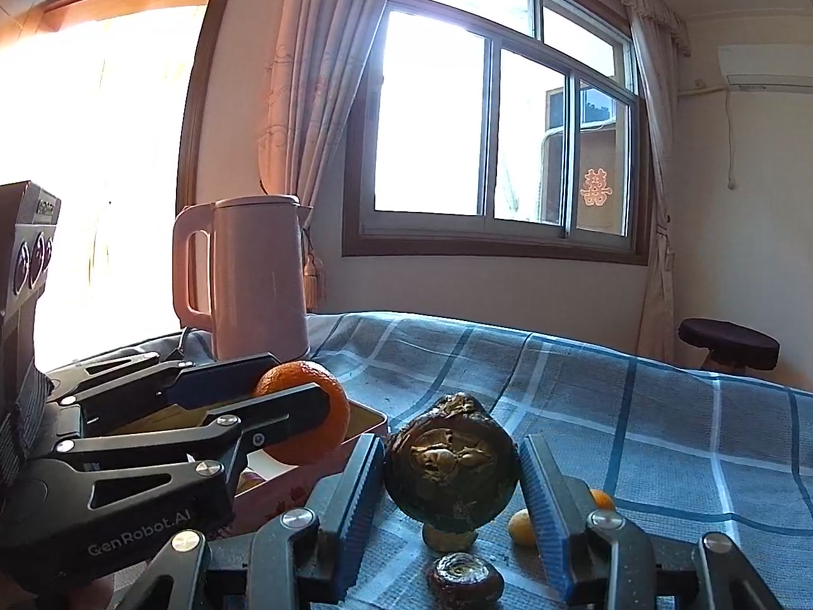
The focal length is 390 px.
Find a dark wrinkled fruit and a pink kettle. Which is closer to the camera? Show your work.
Dark wrinkled fruit: pixel (452, 471), depth: about 10.6 cm
Pink kettle: pixel (256, 277), depth: about 43.8 cm
Compare the depths: 10.6 < 43.8
Closer: dark wrinkled fruit
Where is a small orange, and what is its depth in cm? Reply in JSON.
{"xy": [305, 448], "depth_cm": 15.6}
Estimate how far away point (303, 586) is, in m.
0.063
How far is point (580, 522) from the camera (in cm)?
7.5
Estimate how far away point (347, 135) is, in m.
1.104
